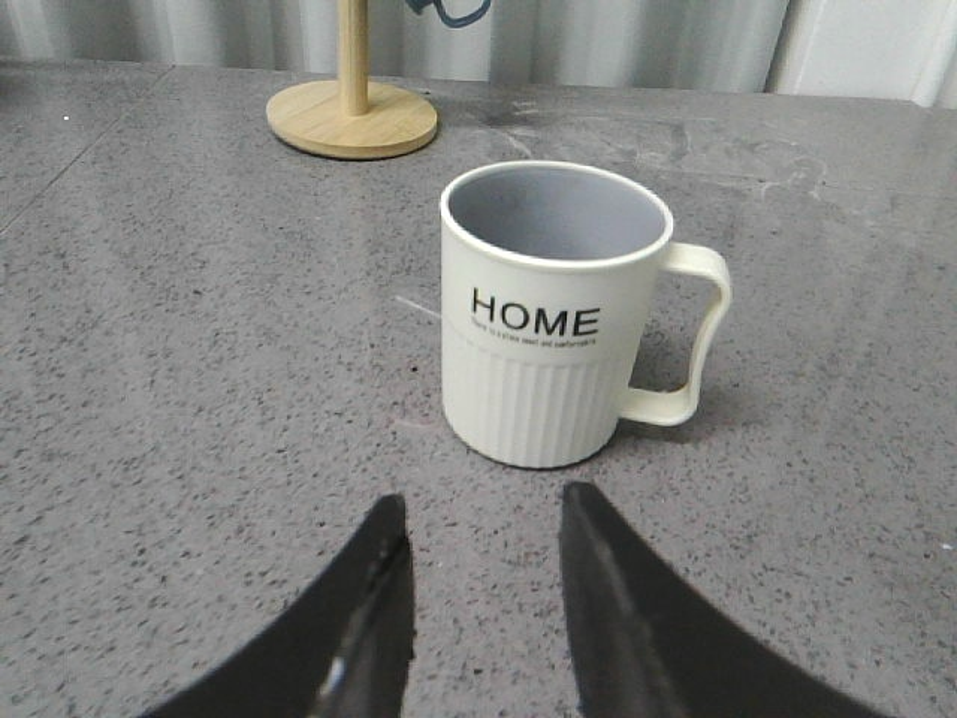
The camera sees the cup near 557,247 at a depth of 318 millimetres.
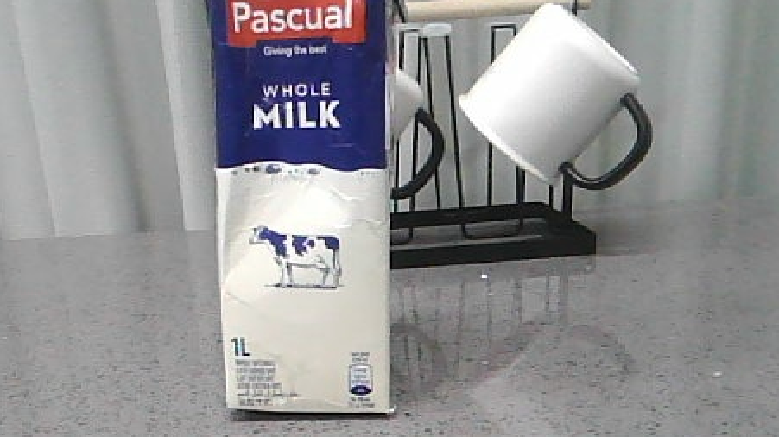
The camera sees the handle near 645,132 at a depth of 557 millimetres.
